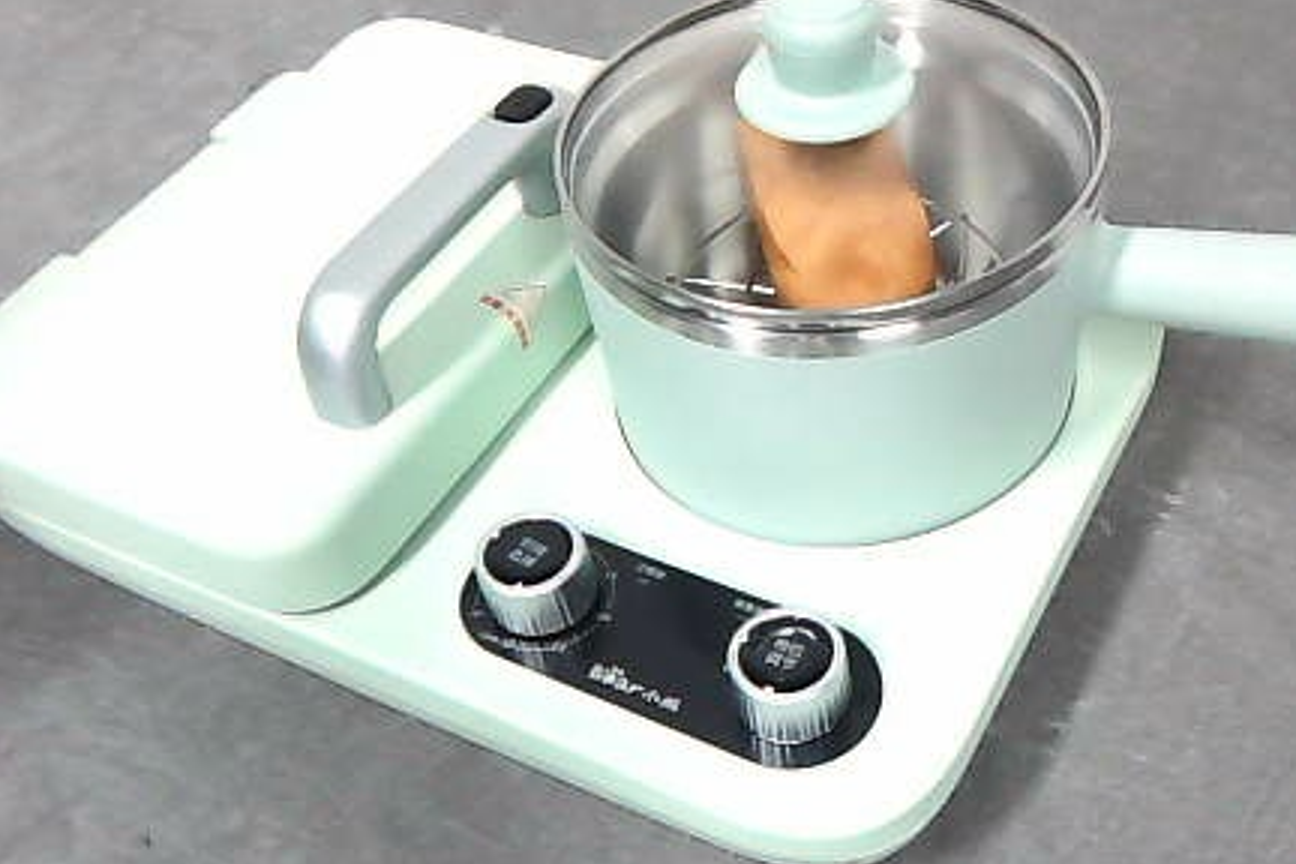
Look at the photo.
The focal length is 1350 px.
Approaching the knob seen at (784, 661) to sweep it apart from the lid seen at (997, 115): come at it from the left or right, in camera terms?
right
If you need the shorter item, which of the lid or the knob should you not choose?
the lid
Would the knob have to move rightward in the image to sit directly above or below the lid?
yes
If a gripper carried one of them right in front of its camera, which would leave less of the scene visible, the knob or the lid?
the lid
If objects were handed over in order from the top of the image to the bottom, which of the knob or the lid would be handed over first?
the lid
